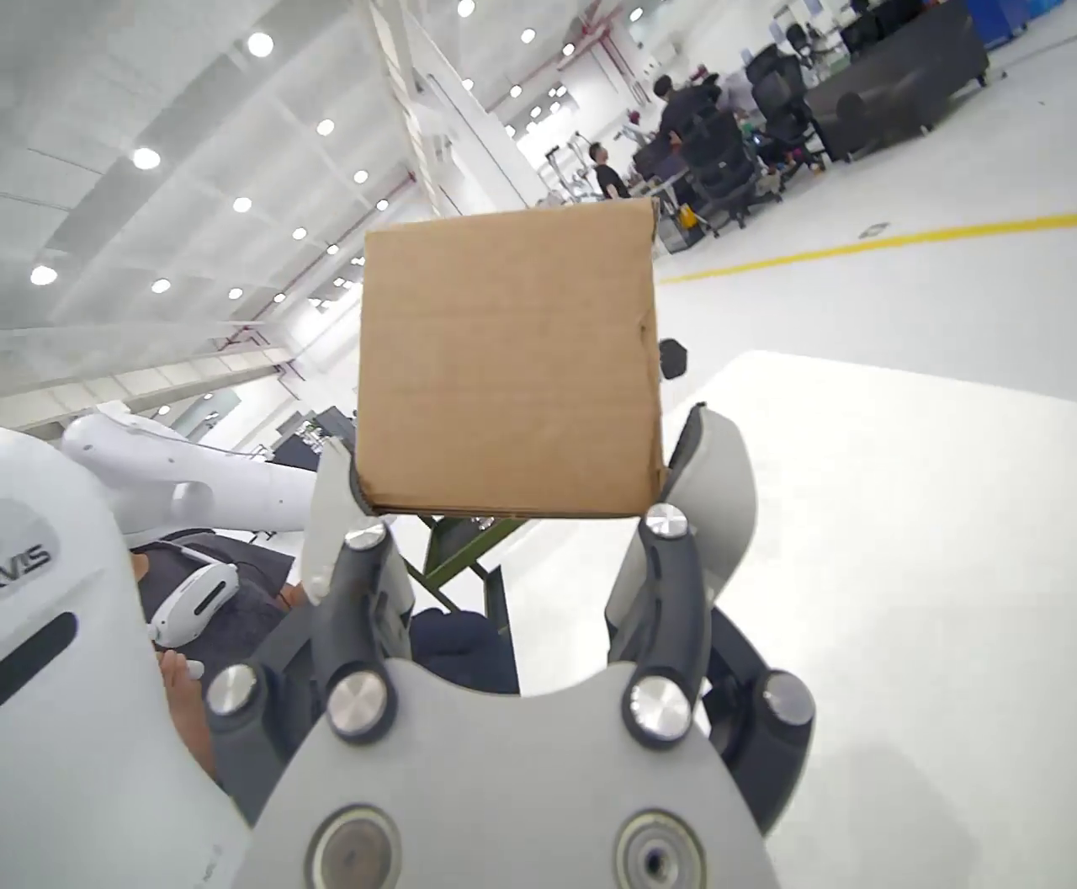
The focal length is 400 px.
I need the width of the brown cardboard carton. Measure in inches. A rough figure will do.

3 in

